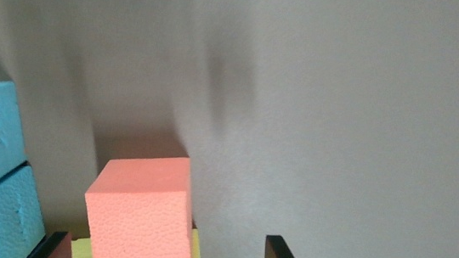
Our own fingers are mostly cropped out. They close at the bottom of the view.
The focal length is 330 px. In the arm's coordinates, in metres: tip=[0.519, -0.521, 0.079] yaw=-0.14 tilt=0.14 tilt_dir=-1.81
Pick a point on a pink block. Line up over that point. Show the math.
Pink block: pixel (138, 199)
Spot straight below the gripper: (171, 232)
Error right in the image ~ -0.017 m
Error up in the image ~ 0.020 m
Image right, in the arm's axes = (cos(yaw), sin(yaw)) = (cos(-0.14), sin(-0.14)) = (0.990, -0.140)
Image up, in the arm's axes = (-sin(yaw), cos(yaw)) = (0.140, 0.990)
Move = error right * image right + error up * image up = -0.017 * (0.990, -0.140) + 0.020 * (0.140, 0.990) = (-0.014, 0.022) m
Target = tip + move = (0.519, -0.521) + (-0.014, 0.022) = (0.505, -0.499) m
Distance to move = sqrt((-0.014)**2 + 0.022**2) = 0.026 m
Lined up before moving (within 0.02 m)? 0.026 >= 0.02, so no
